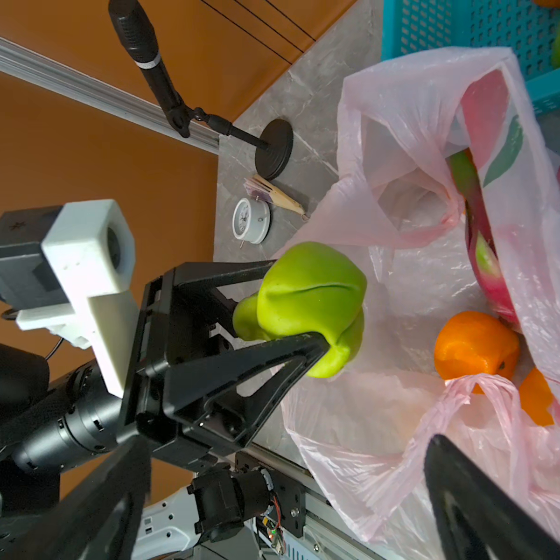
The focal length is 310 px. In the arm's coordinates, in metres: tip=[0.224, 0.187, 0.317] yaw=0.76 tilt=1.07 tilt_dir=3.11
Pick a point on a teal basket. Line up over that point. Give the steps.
Teal basket: at (422, 24)
Going straight down, the gripper lands at: (510, 389)
Gap right in the picture ≈ -0.048 m
Gap up in the picture ≈ 0.356 m
Picture right, in the arm's axes = (cos(yaw), sin(yaw)) = (cos(0.76), sin(0.76)) = (0.725, 0.689)
Picture up, in the arm's axes = (-sin(yaw), cos(yaw)) = (-0.689, 0.725)
Move = gap right × picture right + gap up × picture up = -0.048 × (0.725, 0.689) + 0.356 × (-0.689, 0.725) = (-0.280, 0.225) m
Target = tip + move = (0.224, 0.187) + (-0.280, 0.225) = (-0.056, 0.412) m
Distance to move = √((-0.280)² + 0.225²) = 0.359 m
Already lined up (within 0.02 m)? 0.359 ≥ 0.02, so no
